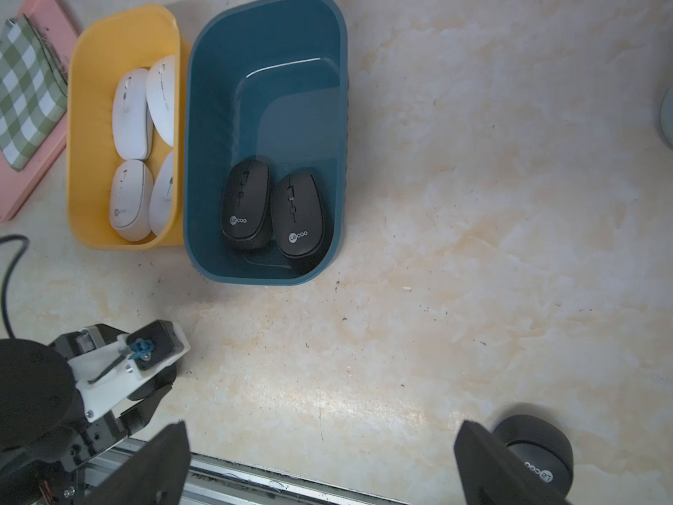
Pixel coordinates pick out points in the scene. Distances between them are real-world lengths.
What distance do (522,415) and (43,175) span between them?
680 millimetres

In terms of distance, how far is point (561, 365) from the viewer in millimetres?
248

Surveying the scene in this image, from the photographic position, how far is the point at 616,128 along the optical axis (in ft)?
0.811

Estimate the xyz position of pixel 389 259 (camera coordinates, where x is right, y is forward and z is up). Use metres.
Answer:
(0.052, 0.288, -0.007)

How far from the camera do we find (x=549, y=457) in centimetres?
22.8

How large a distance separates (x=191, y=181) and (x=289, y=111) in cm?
12.7

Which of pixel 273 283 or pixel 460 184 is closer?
pixel 273 283

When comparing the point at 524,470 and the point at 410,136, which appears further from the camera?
the point at 410,136

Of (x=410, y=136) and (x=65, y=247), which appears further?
(x=65, y=247)

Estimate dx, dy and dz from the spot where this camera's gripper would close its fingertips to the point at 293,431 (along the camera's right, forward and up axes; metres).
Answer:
(-0.045, 0.214, -0.133)

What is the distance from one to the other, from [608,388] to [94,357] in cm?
41.9

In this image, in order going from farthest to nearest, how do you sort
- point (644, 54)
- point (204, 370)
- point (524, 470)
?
point (204, 370) → point (644, 54) → point (524, 470)

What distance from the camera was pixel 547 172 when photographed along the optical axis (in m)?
0.258

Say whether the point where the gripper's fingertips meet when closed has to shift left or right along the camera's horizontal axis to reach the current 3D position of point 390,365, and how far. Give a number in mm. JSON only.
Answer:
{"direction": "right", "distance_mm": 58}

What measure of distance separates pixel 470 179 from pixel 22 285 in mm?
654

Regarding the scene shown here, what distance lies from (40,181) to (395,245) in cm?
54.8

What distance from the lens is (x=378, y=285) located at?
290mm

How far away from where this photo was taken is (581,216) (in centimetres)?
25.0

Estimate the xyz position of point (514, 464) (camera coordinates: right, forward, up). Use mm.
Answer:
(45, 72, -51)

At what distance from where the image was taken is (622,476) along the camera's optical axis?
235 millimetres

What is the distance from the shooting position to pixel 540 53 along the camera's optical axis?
0.864ft

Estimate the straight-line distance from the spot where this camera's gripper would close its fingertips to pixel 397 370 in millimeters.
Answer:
207

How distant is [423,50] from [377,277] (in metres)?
0.211

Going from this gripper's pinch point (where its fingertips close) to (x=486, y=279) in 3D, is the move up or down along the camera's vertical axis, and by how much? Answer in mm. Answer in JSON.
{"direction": "up", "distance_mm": 31}

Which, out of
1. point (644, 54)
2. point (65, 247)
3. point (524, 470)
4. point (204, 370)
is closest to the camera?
point (524, 470)

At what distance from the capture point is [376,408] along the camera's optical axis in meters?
0.286

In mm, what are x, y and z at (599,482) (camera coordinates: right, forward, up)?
(220, 238, -179)
